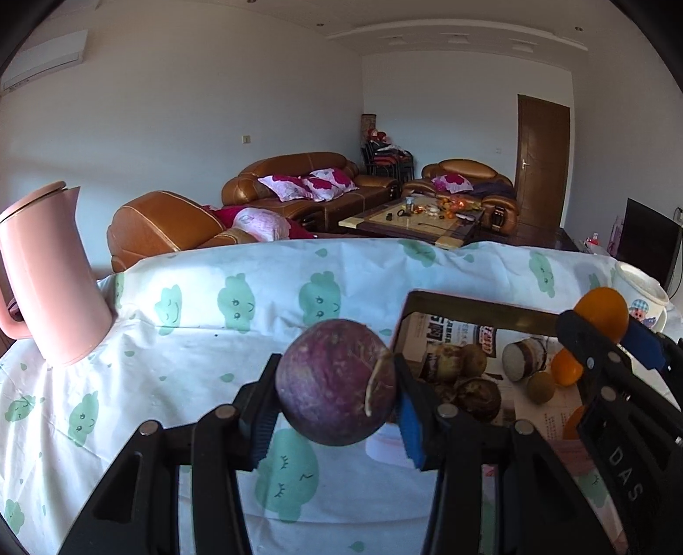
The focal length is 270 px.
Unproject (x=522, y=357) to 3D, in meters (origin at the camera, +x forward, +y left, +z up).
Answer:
(0.174, -0.149, -0.062)

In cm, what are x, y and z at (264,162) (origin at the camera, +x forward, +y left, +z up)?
(252.0, 79.4, 120.1)

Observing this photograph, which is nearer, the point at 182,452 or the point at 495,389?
the point at 182,452

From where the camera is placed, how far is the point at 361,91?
3.878 meters

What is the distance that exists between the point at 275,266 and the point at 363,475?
0.220 metres

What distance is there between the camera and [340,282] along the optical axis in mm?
279

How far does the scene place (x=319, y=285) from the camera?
277 millimetres

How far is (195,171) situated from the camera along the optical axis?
2084 millimetres

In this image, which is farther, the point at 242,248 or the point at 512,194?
the point at 512,194

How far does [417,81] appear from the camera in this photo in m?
3.390

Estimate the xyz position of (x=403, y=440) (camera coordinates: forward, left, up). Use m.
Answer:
(0.078, -0.022, -0.055)

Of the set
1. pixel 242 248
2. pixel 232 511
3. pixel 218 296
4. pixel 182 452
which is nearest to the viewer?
pixel 232 511

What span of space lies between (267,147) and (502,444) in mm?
3187

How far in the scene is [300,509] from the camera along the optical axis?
0.111m

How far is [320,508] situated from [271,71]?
3501 millimetres

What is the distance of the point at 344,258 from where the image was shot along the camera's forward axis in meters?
0.290

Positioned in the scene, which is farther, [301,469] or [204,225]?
[204,225]

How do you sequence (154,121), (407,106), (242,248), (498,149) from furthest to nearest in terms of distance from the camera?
1. (407,106)
2. (498,149)
3. (154,121)
4. (242,248)

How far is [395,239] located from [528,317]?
174 mm

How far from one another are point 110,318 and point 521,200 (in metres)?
4.625

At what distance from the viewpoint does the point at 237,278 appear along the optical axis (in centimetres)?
27.6

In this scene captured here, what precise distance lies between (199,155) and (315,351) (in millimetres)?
2648

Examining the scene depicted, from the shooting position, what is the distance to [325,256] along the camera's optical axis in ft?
0.955
